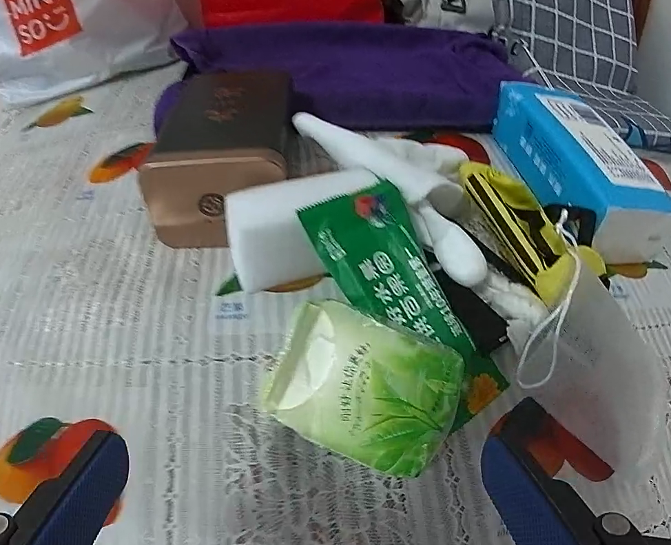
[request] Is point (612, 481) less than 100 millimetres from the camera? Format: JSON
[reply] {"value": false}
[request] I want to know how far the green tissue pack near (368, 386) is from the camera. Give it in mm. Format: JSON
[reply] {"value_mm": 160}
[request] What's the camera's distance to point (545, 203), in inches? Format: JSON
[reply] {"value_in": 11.4}
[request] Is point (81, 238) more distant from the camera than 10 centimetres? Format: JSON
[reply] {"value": true}
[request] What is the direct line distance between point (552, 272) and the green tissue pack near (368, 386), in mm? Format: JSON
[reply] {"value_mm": 114}
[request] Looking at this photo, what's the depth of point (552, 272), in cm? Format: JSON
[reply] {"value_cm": 19.7}
